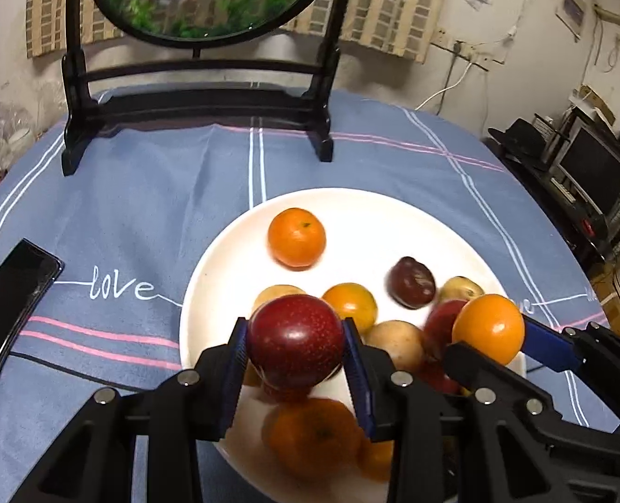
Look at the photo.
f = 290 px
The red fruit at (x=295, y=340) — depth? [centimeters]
It's 9.1 centimetres away.

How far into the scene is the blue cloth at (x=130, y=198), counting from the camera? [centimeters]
I'd estimate 23.4 centimetres.

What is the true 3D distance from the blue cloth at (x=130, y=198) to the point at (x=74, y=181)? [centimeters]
About 10.1 centimetres apart.

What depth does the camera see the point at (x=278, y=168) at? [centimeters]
About 32.2 centimetres from the camera.

